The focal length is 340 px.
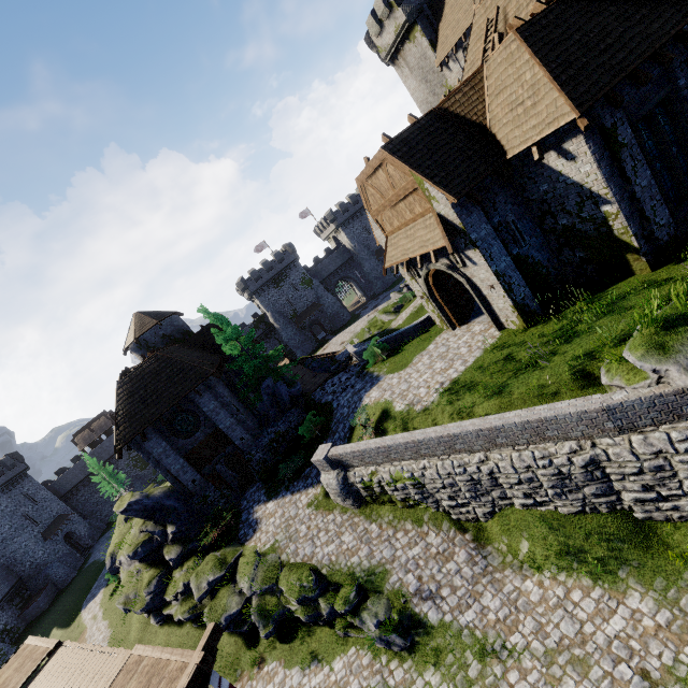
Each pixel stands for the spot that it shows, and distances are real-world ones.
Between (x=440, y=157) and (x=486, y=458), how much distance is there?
11.0m

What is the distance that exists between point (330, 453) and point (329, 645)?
7154 mm

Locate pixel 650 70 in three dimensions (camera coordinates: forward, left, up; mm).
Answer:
(11227, -10016, 8929)

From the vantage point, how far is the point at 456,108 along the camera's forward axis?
1358 centimetres

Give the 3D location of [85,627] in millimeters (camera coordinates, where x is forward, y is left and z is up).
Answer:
(29078, 21854, -23944)

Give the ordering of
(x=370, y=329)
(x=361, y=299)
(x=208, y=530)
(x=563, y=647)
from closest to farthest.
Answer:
(x=563, y=647), (x=208, y=530), (x=370, y=329), (x=361, y=299)

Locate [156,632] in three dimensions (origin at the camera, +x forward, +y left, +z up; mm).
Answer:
(20375, 11111, -17096)

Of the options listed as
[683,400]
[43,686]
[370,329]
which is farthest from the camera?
[370,329]

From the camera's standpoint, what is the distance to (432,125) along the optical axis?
13594 mm

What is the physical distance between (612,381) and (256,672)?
693 inches

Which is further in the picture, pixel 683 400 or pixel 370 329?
pixel 370 329

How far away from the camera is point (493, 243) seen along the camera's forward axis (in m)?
13.1

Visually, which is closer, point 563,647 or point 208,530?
point 563,647

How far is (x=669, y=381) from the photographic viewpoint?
26.7ft

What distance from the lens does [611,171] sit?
10.9 meters

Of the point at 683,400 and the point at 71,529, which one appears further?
the point at 71,529

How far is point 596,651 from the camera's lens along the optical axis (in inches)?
341

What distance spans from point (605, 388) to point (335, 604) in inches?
484

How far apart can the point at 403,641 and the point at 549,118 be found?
57.1 feet

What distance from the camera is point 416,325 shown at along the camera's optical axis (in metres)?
21.2

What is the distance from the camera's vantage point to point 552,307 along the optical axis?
13.9 meters

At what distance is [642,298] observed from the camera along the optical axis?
11.1 meters

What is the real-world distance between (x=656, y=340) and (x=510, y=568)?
8.45 meters
